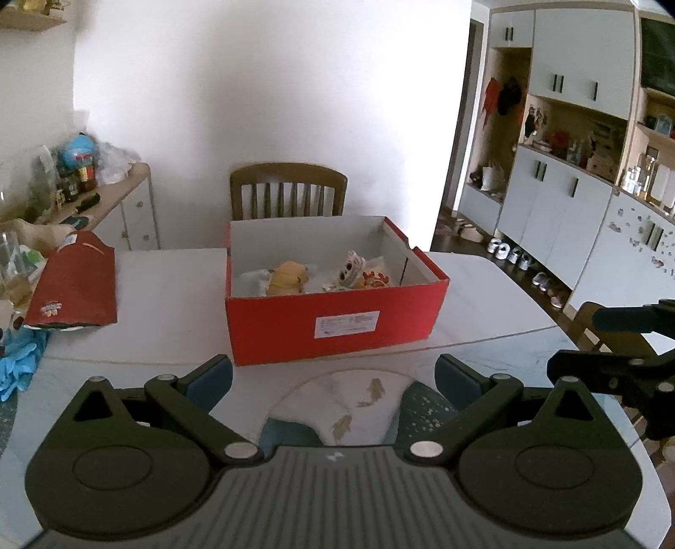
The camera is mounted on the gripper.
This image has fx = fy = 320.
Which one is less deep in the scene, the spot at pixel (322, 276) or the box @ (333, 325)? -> the box @ (333, 325)
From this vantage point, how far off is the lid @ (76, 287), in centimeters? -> about 40.1 centimeters
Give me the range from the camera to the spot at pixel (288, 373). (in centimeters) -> about 38.3 centimeters
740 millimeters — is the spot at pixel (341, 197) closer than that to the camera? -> no
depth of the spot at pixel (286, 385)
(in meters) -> about 0.367 meters
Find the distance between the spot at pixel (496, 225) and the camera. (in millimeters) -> about 2472 millimeters
